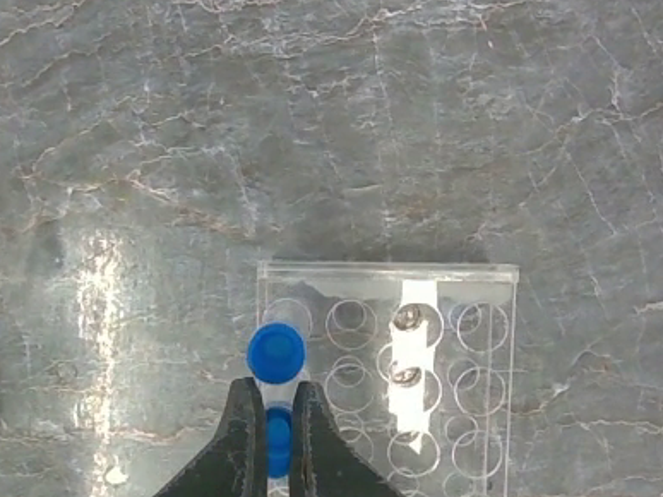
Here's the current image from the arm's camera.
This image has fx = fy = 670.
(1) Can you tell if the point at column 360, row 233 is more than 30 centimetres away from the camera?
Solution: No
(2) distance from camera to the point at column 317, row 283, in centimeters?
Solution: About 22.8 centimetres
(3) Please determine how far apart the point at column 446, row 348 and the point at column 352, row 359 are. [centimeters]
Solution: About 3.2 centimetres
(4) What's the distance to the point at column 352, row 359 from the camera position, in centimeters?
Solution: About 22.7 centimetres
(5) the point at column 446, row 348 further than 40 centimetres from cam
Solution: No
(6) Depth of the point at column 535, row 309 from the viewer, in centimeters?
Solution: About 22.8 centimetres
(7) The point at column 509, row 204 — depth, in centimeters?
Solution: About 22.8 centimetres
